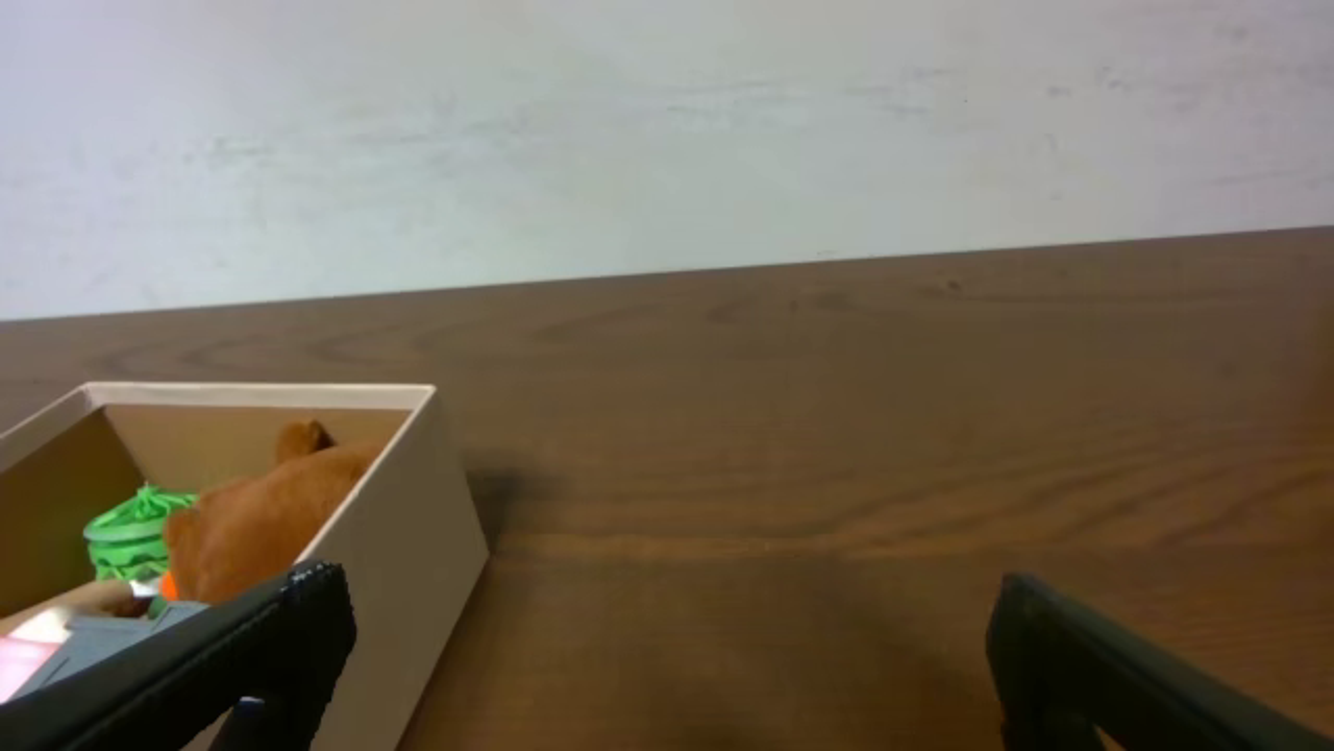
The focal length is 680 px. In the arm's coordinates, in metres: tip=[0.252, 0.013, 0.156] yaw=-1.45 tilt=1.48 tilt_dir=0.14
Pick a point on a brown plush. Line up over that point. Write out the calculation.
Brown plush: pixel (238, 539)
Where the gripper would land: below the image
Offset right in the image ≈ -0.175 m
Offset up in the image ≈ 0.121 m
Image right, in the arm's axes = (cos(yaw), sin(yaw)) = (cos(-1.45), sin(-1.45)) = (0.121, -0.993)
Image up, in the arm's axes = (-sin(yaw), cos(yaw)) = (0.993, 0.121)
Move = offset right × image right + offset up × image up = -0.175 × (0.121, -0.993) + 0.121 × (0.993, 0.121) = (0.099, 0.188) m
Goal = tip + move = (0.252, 0.013) + (0.099, 0.188) = (0.351, 0.201) m
Length of the move = √(0.099² + 0.188²) = 0.212 m
Lined up already (within 0.02 m)? 0.212 ≥ 0.02, so no
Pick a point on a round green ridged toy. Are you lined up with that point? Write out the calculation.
Round green ridged toy: pixel (128, 549)
Where the gripper would land: below the image
Offset right in the image ≈ -0.260 m
Offset up in the image ≈ 0.152 m
Image right, in the arm's axes = (cos(yaw), sin(yaw)) = (cos(-1.45), sin(-1.45)) = (0.121, -0.993)
Image up, in the arm's axes = (-sin(yaw), cos(yaw)) = (0.993, 0.121)
Move = offset right × image right + offset up × image up = -0.260 × (0.121, -0.993) + 0.152 × (0.993, 0.121) = (0.119, 0.277) m
Goal = tip + move = (0.252, 0.013) + (0.119, 0.277) = (0.371, 0.290) m
Length of the move = √(0.119² + 0.277²) = 0.301 m
Lined up (within 0.02 m)? 0.301 ≥ 0.02, so no
